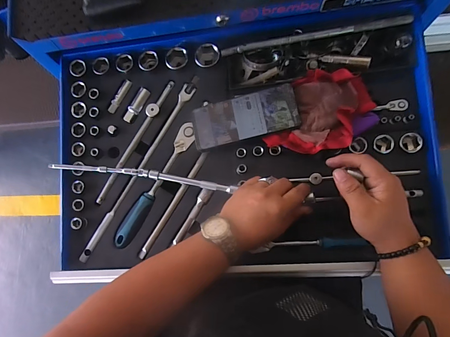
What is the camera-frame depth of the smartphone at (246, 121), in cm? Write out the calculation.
Opposite edges: (193, 130), (297, 104)
Physical size across the line of sight ≈ 17.1 cm
Size in pixels = √((297 - 193)² + (130 - 104)²) = 107 px
Focal length ≈ 280 px
Distance from the camera = focal length × physical size / size in pixels = 280 × 17.1 / 107 = 44.7 cm
